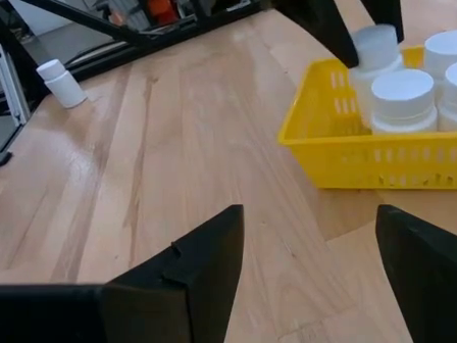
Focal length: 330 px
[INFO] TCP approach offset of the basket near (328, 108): 20.6 centimeters
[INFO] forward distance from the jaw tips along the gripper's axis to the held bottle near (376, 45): 13.6 centimeters
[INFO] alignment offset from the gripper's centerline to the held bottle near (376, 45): Right by 5.6 centimeters, up by 5.1 centimeters
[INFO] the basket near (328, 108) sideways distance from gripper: Right by 3.7 centimeters
